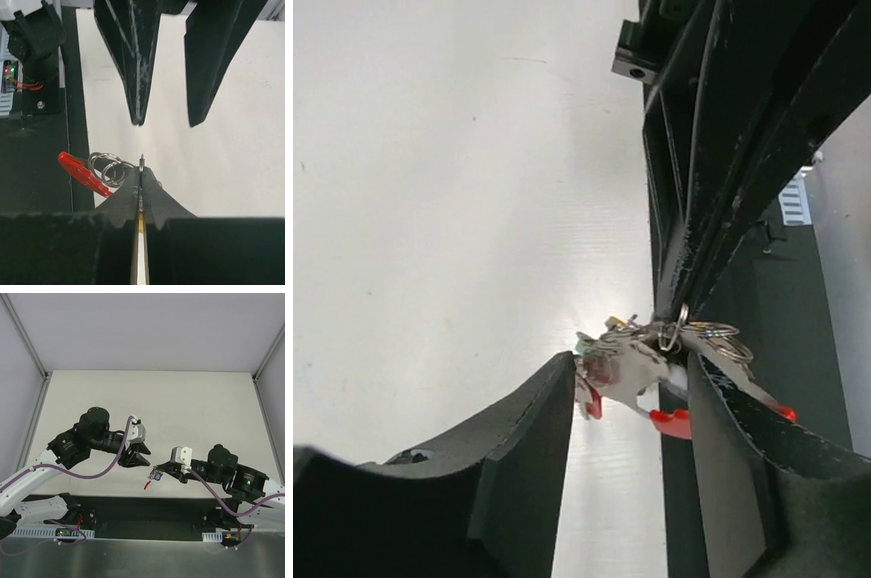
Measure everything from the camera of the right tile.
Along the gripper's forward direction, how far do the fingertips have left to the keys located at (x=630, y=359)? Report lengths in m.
0.031
